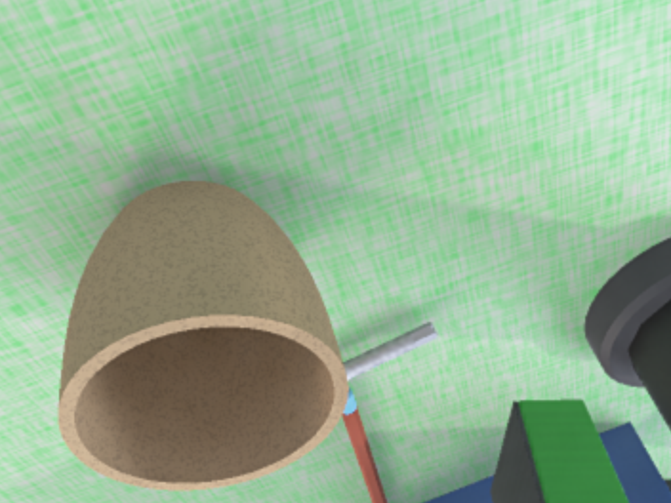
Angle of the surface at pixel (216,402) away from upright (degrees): 6
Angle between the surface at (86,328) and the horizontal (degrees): 88
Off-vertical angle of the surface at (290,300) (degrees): 1
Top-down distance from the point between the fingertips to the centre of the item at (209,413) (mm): 91
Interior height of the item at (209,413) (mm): 68
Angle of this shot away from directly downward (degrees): 44
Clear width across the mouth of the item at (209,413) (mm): 75
